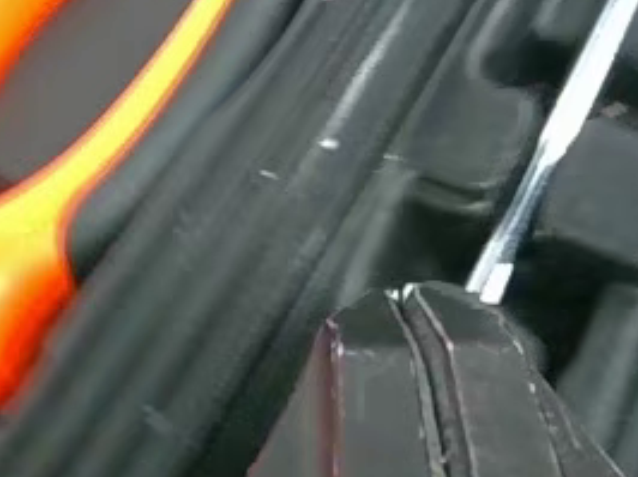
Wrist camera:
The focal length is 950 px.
For the surface at x=183, y=216 versus the surface at x=301, y=415, the deeper object is the surface at x=183, y=216.
Between the surface at x=526, y=164 and the surface at x=130, y=427, the greater distance from the camera belongs to the surface at x=526, y=164.
Between the surface at x=461, y=336 and the surface at x=430, y=248, the one more in the foreground is the surface at x=461, y=336.
In camera coordinates, the surface at x=636, y=178 has a depth of 11 cm.
